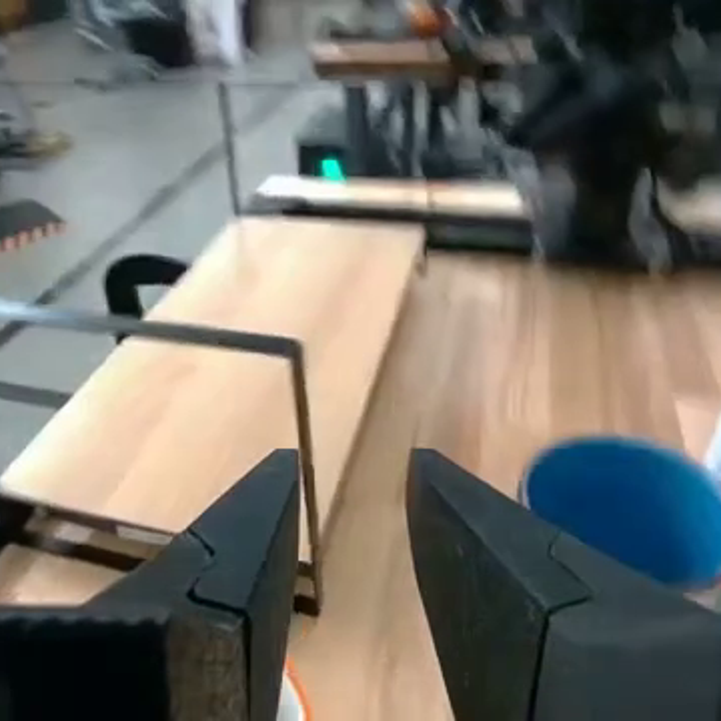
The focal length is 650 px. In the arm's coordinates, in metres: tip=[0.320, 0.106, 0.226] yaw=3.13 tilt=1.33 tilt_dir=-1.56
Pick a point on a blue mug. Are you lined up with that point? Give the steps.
Blue mug: at (615, 489)
Where the gripper would land if lowered vertically: below the image
Gap right in the image ≈ 0.123 m
Gap up in the image ≈ 0.142 m
Image right, in the arm's axes = (cos(yaw), sin(yaw)) = (cos(3.13), sin(3.13)) = (-1.000, 0.012)
Image up, in the arm's axes = (-sin(yaw), cos(yaw)) = (-0.012, -1.000)
Move = gap right × image right + gap up × image up = 0.123 × (-1.000, 0.012) + 0.142 × (-0.012, -1.000) = (-0.125, -0.141) m
New position = tip + move = (0.320, 0.106) + (-0.125, -0.141) = (0.195, -0.035) m
Length of the move = √((-0.125)² + (-0.141)²) = 0.188 m
Lined up (within 0.02 m)? 0.188 ≥ 0.02, so no
